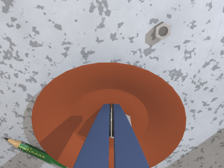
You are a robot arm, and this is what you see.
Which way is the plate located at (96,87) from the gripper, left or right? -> left
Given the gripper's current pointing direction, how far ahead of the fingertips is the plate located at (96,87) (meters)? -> 0.032
